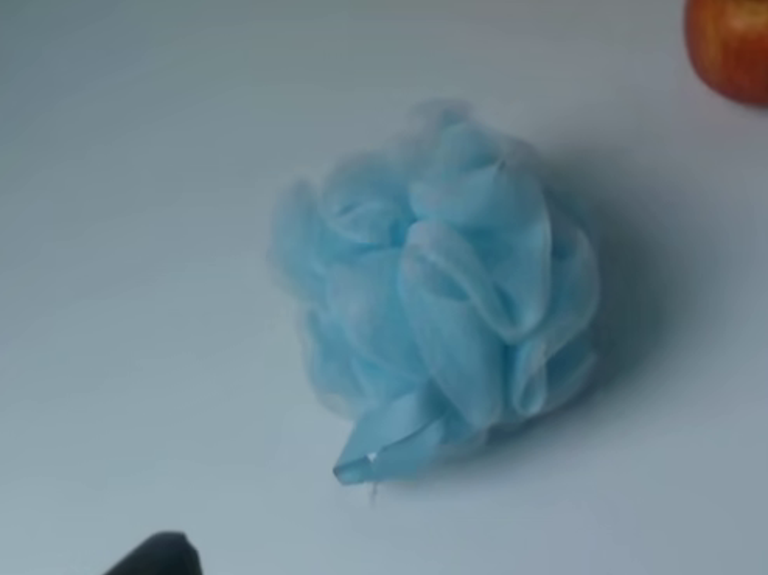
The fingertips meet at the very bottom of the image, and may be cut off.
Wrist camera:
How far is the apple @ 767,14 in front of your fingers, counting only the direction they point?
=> 36.8 cm
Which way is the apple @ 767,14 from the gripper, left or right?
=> Right
